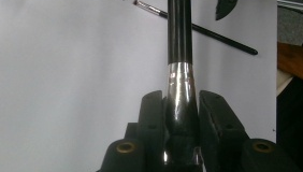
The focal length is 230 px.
The vector from the makeup brush at column 180, row 47 to the point at column 68, row 167 has a length of 15.2 cm.
The point at column 68, row 167 and the makeup brush at column 180, row 47 differ in depth, and the closer of them is the makeup brush at column 180, row 47.
In this image, the depth of the point at column 155, row 26 is roughly 25.9 cm.
